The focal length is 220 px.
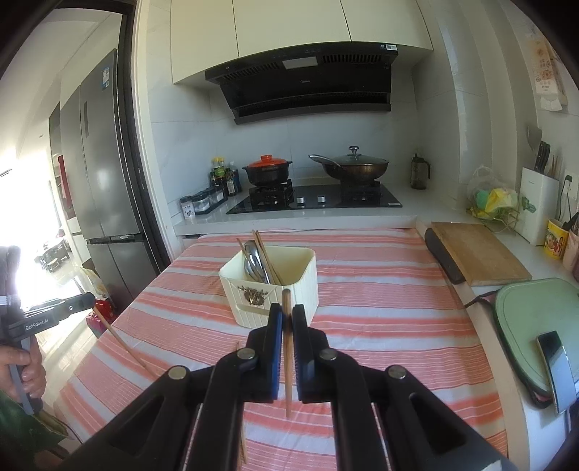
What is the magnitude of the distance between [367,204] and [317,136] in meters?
0.579

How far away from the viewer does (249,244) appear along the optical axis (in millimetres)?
481

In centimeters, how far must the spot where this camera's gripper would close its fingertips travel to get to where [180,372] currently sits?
7.5

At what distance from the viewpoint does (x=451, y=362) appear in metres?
0.266

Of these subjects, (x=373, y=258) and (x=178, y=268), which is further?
(x=178, y=268)

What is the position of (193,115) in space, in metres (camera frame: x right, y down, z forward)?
(-0.523, -0.769, 1.015)

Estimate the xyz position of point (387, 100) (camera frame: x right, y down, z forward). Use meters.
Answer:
(0.539, -0.794, 0.893)

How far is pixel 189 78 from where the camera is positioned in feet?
2.617

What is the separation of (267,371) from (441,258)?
1.924 ft

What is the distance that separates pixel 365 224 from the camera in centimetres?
76.1

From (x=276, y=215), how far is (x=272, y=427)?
0.732 meters

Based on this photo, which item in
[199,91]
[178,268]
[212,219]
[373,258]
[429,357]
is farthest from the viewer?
[199,91]

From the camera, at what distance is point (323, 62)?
0.757 meters

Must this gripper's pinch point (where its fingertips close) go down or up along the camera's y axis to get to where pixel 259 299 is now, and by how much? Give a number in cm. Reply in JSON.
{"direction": "down", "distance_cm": 4.7}

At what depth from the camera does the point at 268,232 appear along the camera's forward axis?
2.771 feet

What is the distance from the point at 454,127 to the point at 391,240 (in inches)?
22.75

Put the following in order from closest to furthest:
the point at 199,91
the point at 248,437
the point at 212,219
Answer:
the point at 248,437, the point at 212,219, the point at 199,91

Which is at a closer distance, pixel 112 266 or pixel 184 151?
pixel 184 151

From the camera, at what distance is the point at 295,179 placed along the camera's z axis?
1316 millimetres

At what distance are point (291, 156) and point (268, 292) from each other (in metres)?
1.097

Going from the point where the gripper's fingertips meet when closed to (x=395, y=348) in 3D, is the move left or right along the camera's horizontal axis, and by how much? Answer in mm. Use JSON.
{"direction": "right", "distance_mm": 193}

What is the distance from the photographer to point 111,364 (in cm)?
33.4

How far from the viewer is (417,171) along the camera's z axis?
101.3 centimetres

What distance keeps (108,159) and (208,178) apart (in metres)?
0.625

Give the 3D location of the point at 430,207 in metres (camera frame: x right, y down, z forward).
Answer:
(0.596, -0.177, 0.763)

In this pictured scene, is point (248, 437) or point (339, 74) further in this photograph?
point (339, 74)

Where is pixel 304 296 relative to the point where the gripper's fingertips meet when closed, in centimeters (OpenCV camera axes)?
(3.0, 4.2, 24.2)
